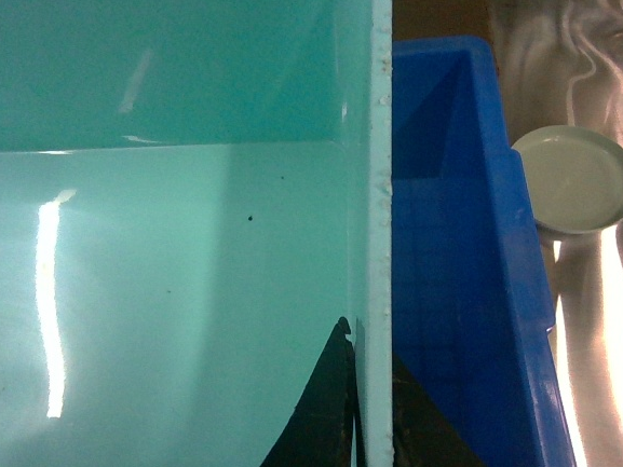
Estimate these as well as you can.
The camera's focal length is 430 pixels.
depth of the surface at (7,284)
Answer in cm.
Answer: approximately 18.6 centimetres
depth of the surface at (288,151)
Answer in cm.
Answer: approximately 18.1 centimetres
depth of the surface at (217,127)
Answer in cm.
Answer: approximately 17.5 centimetres
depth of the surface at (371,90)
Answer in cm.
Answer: approximately 7.5 centimetres
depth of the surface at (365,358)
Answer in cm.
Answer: approximately 6.8 centimetres
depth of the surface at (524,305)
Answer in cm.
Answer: approximately 21.7 centimetres
